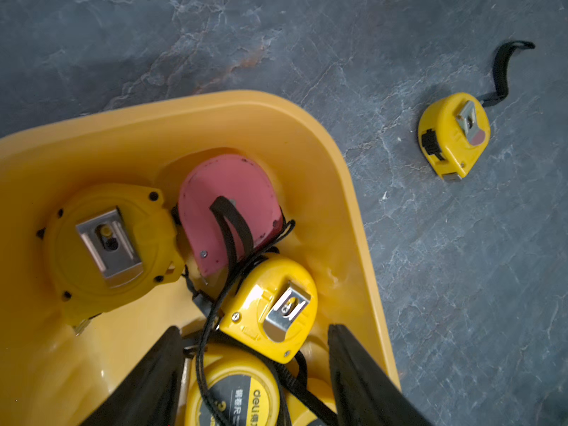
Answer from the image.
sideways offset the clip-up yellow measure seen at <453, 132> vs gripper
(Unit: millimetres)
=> Around 162 millimetres right.
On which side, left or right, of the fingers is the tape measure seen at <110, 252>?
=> Left for the tape measure seen at <110, 252>.
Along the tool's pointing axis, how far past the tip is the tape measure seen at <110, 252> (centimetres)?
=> That'd be 3.0 centimetres.
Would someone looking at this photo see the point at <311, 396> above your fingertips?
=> No.
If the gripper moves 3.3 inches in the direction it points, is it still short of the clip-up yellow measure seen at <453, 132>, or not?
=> Yes.
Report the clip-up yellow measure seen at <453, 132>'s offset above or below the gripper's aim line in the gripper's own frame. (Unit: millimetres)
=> It's 52 millimetres up.
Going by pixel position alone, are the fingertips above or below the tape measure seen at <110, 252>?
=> In the shot, the fingertips are below the tape measure seen at <110, 252>.
